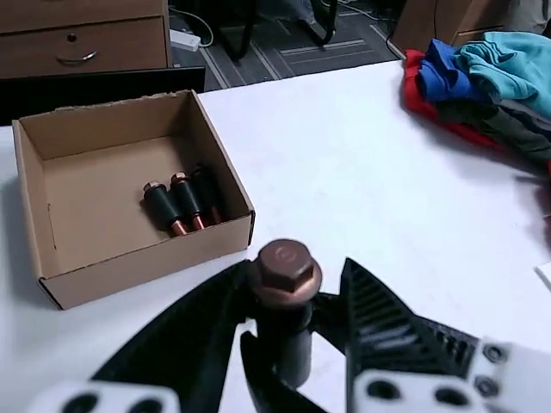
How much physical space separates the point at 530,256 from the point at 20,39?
3.808ft

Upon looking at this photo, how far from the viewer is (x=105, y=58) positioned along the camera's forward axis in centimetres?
110.6

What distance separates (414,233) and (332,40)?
1.838 m

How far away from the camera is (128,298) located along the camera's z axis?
0.293 metres

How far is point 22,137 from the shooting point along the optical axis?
0.310m

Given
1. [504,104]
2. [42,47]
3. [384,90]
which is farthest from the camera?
[42,47]

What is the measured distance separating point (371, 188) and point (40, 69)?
104.5 centimetres

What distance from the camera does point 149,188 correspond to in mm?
328

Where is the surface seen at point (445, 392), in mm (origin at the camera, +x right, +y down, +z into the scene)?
(32, 35, 73)

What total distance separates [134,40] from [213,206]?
3.156 ft

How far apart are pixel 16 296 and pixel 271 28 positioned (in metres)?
1.930

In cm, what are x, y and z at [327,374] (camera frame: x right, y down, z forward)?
(3.7, 12.0, 27.8)

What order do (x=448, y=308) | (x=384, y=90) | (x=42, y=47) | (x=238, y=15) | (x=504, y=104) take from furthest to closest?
(x=238, y=15) > (x=42, y=47) > (x=384, y=90) > (x=504, y=104) > (x=448, y=308)

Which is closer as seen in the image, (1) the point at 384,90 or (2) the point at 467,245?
(2) the point at 467,245

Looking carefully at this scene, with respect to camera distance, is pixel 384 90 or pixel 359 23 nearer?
pixel 384 90

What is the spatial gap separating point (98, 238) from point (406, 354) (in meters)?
0.289

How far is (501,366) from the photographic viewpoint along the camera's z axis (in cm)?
10.0

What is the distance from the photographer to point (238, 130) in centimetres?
41.7

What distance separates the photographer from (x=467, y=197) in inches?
15.71

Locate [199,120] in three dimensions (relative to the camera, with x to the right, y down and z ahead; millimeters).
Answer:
(-72, -80, 364)

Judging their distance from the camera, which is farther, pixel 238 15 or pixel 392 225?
pixel 238 15

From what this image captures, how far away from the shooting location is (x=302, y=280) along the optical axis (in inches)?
4.26

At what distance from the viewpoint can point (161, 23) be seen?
3.597 feet
